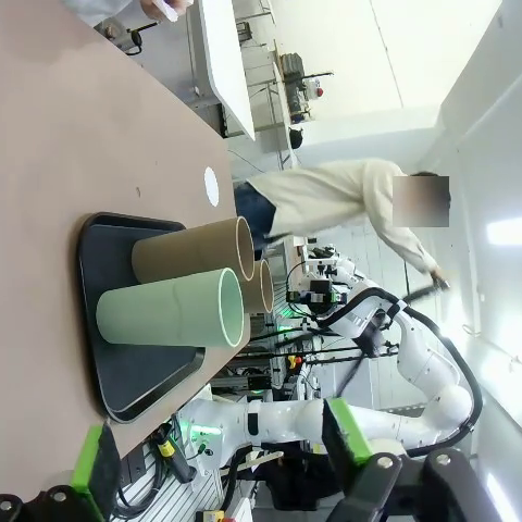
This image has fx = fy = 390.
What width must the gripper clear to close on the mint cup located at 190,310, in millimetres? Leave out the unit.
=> 70
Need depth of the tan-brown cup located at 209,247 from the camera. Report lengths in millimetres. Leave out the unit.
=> 486
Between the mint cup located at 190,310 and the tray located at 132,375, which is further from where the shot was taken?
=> tray
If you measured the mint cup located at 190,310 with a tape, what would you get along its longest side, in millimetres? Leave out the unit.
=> 167
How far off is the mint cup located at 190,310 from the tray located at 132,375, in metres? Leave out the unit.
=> 0.189
